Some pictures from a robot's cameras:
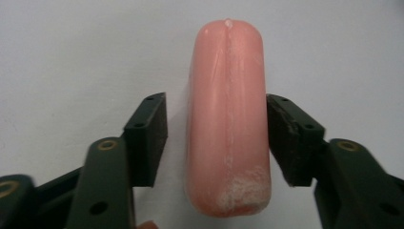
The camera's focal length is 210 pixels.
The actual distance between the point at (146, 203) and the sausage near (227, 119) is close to 70 millimetres.
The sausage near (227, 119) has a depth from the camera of 74 millimetres.
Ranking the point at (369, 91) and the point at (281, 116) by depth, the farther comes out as the point at (369, 91).
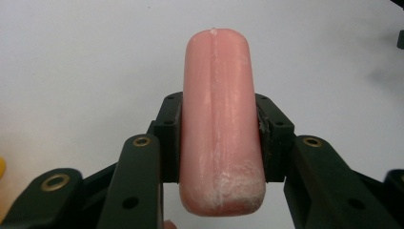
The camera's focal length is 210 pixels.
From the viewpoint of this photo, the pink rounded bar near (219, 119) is 83 millimetres away.
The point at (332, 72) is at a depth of 265 millimetres.
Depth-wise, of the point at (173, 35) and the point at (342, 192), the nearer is the point at (342, 192).
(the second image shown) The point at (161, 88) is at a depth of 232 millimetres.
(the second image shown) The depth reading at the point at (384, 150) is 222 millimetres.
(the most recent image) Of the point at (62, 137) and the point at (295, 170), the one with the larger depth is the point at (62, 137).
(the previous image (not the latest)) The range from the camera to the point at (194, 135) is 77 millimetres.
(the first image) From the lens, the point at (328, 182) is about 64 millimetres away.
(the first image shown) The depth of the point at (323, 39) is 152 millimetres.
